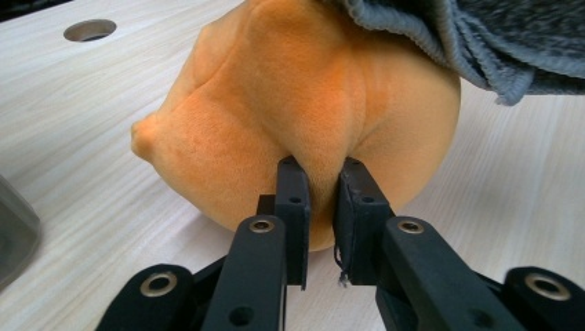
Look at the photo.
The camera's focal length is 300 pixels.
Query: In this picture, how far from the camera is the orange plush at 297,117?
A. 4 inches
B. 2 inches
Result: A
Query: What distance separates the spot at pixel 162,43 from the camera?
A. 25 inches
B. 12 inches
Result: B
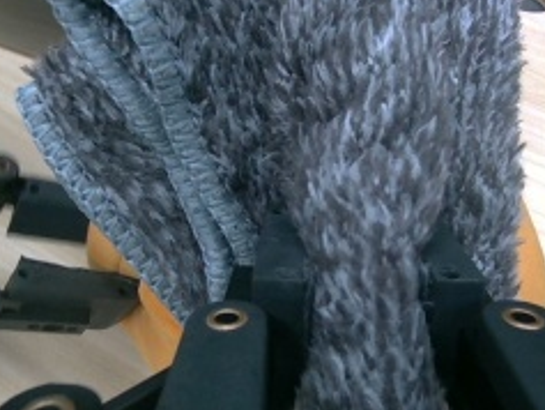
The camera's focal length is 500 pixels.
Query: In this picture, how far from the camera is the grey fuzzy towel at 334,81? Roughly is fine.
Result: 3 inches
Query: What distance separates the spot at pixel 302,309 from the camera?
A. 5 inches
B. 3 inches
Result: B
